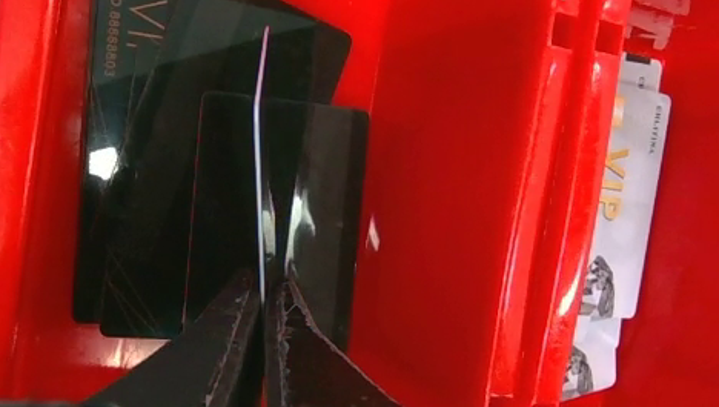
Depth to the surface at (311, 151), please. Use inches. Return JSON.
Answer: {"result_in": 8.0}
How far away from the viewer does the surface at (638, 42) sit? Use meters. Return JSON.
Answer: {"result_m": 0.253}
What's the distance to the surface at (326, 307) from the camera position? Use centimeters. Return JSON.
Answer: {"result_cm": 21.0}
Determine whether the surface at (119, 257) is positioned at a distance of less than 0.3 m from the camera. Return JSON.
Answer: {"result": true}
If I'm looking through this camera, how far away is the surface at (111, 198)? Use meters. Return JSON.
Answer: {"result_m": 0.179}
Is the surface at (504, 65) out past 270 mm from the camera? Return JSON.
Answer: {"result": false}
